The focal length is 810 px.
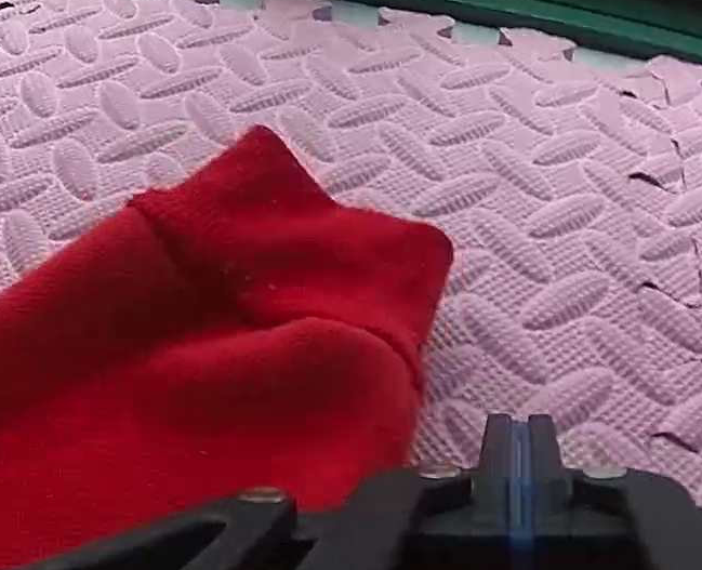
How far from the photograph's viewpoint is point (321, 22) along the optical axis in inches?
13.40

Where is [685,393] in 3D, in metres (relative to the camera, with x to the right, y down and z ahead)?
(0.092, 0.031, 0.209)

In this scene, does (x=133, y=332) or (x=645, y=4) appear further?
(x=645, y=4)

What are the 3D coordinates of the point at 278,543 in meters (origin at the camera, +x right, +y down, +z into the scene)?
(-0.008, 0.027, 0.082)

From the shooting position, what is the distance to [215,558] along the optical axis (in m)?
0.075

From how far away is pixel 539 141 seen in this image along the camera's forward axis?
0.284 metres

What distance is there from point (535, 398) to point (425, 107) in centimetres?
13.2

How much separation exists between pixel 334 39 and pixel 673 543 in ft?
0.944

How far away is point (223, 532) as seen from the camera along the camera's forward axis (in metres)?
0.081

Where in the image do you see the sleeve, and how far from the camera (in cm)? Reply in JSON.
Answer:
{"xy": [104, 357], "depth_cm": 16.7}

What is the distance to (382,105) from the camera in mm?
294

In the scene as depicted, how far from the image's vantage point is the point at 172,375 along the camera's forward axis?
166 mm

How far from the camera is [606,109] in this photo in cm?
30.2

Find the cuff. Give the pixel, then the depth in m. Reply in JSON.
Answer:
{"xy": [309, 227], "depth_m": 0.188}

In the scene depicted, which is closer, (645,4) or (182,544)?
(182,544)

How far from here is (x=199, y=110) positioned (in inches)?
11.37

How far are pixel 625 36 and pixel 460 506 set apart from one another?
1.026ft

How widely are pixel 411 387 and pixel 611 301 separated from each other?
0.092 m

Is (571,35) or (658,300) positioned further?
(571,35)
